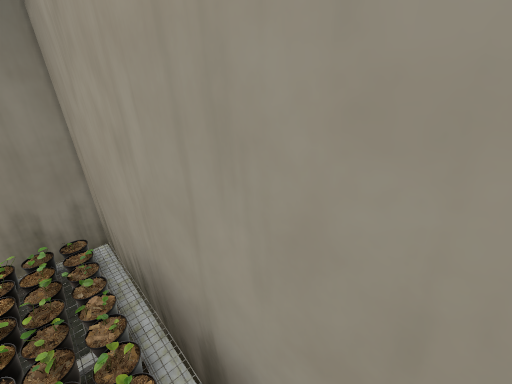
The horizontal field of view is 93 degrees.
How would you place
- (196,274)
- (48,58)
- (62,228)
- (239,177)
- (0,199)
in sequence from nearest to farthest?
(239,177) → (196,274) → (48,58) → (0,199) → (62,228)

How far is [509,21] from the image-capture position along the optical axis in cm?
14.5

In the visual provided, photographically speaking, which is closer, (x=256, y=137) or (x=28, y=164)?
(x=256, y=137)

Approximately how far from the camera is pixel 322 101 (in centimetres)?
25.0

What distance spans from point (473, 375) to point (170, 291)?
100.6 centimetres

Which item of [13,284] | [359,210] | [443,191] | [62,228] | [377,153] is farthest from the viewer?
[62,228]

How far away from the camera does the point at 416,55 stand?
18.3 centimetres

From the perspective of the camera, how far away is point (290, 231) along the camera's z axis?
0.348 metres

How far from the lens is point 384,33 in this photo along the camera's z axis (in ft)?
0.634

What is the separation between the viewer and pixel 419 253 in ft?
0.739

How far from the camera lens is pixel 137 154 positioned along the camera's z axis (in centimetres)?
77.6

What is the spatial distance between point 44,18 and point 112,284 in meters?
1.374

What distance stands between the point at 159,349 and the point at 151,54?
2.399 ft

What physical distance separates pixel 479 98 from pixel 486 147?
0.034m

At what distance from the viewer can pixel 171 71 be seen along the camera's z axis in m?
0.458

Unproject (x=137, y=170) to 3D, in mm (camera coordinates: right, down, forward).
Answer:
(-404, -73, 832)

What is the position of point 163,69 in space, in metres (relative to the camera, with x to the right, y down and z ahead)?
(-0.181, -0.240, 0.479)

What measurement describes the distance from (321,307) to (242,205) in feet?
0.645

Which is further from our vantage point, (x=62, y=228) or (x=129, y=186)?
(x=62, y=228)

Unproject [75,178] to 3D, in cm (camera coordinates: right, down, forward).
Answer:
(-149.6, -11.2, 202.4)

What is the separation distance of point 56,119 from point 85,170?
422 mm

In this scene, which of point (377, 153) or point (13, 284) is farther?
point (13, 284)

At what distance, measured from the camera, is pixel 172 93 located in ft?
1.580
